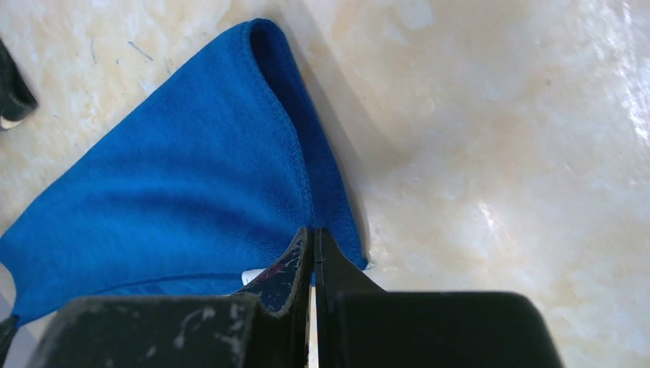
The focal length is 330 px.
How far into the scene is the spot at (243,122), counting from the camera?
a: 16.1 inches
b: 7.6 inches
Answer:
b
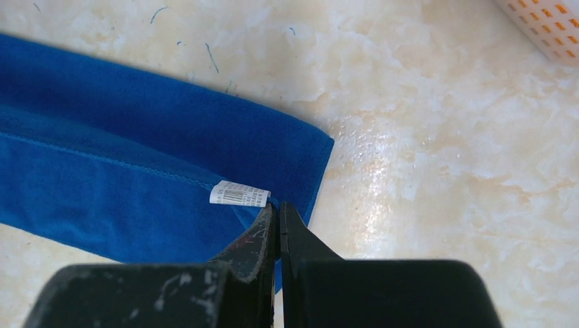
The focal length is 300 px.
How far into the scene is the spot at (97,46), counting from the camera?
a: 5.7 inches
b: 9.4 inches
Answer:
b
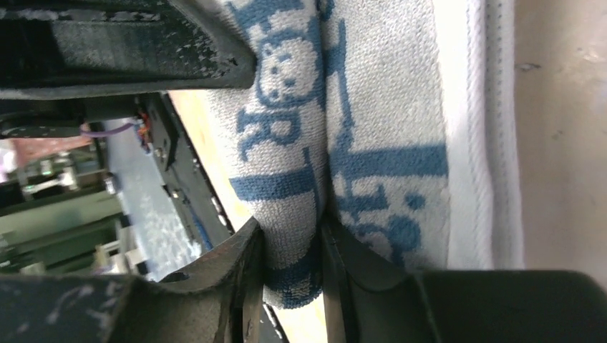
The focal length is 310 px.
How far into the scene is the spot at (304,140), counting from the camera?
a: 9.2 inches
b: 6.3 inches
c: 4.4 inches
Answer:
c
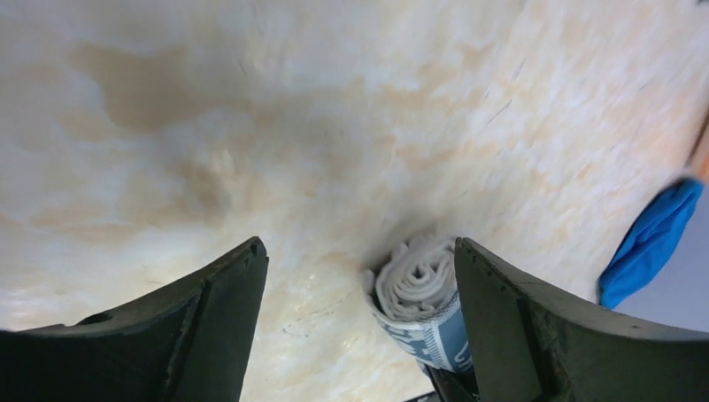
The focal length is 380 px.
How far into the scene is the spot at (598,296), counting from the camera?
a: 25.0 inches
b: 17.4 inches
Answer:
a
